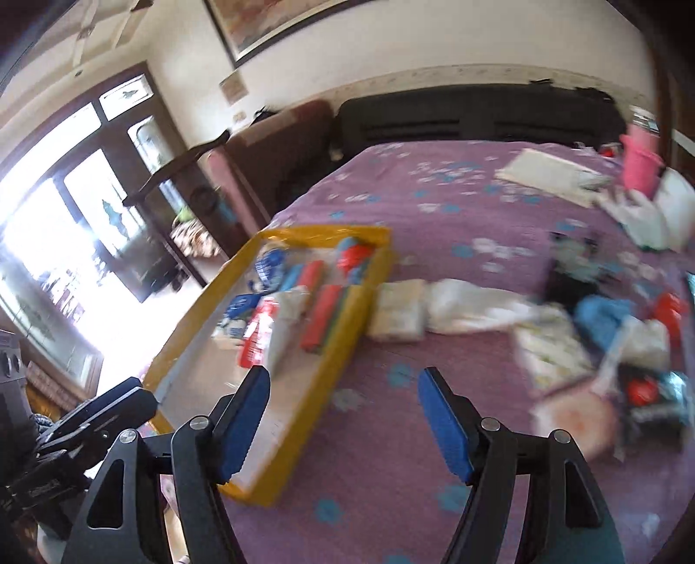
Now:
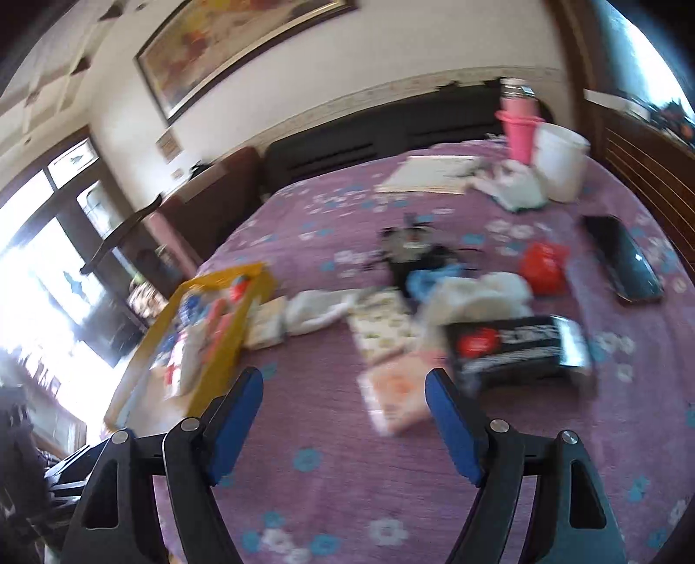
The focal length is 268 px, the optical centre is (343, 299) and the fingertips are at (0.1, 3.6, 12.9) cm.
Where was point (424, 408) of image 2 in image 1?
[600, 452]
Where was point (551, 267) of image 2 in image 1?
[678, 322]
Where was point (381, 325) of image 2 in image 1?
[556, 349]
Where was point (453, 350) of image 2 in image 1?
[623, 394]
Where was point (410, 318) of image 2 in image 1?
[582, 346]
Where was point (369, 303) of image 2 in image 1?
[540, 317]
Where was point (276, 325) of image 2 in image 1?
[418, 317]
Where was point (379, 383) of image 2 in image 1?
[558, 418]
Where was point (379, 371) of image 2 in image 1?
[558, 404]
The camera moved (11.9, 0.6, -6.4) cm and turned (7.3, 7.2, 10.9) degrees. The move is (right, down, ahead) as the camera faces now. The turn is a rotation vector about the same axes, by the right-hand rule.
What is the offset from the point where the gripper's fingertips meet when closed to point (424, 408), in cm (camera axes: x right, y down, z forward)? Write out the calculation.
Same point in image 1: (600, 452)
Lens distortion: too large to triangulate
Depth ~ 16.9 cm
Right of the camera ~ 5.6 cm
Down from the camera ~ 7.6 cm
From the fingertips = (right, down, depth) - fingertips = (5.6, 7.6, 16.9) - (0.1, 3.6, 12.9) = (5.5, 4.0, 4.0) cm
Between the fingers? no
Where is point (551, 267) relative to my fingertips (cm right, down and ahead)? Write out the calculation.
Same point in image 1: (678, 322)
Lens distortion: too large to triangulate
Depth ~ 19.7 cm
Right of the camera ~ 20.0 cm
Down from the camera ~ -3.1 cm
From the fingertips = (right, down, depth) - fingertips = (20.0, -3.1, 19.7) - (0.1, 3.6, 12.9) = (19.9, -6.7, 6.8) cm
Between the fingers? no
